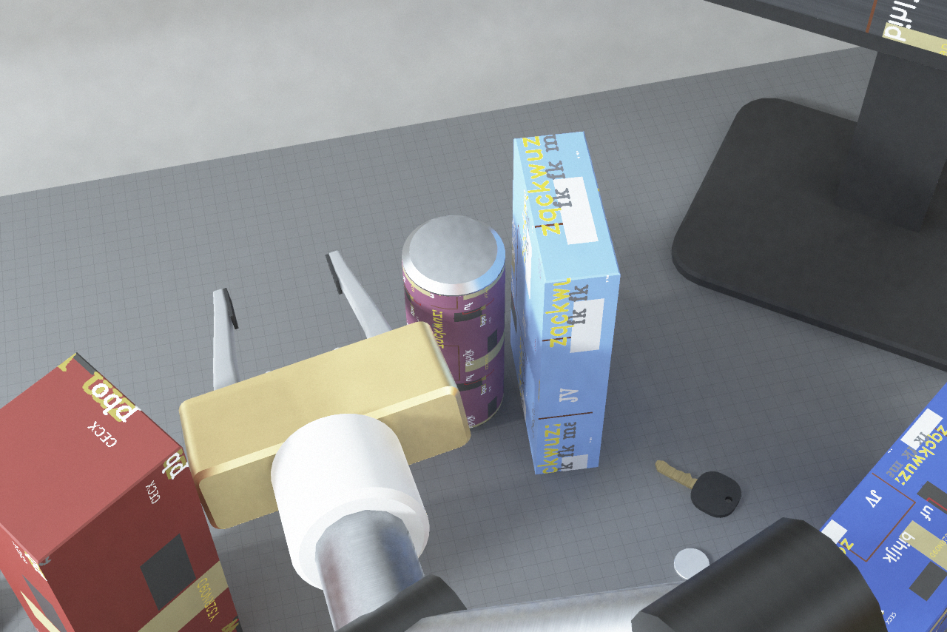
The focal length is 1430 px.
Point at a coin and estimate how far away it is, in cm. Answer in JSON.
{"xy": [689, 562], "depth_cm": 76.5}
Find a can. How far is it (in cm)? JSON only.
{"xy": [461, 304], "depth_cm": 72.0}
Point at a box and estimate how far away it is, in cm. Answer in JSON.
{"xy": [561, 300], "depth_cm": 67.4}
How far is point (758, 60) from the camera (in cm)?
111.9
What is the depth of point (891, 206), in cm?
88.5
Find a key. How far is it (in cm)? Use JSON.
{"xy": [706, 490], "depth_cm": 79.0}
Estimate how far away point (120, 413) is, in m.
0.589
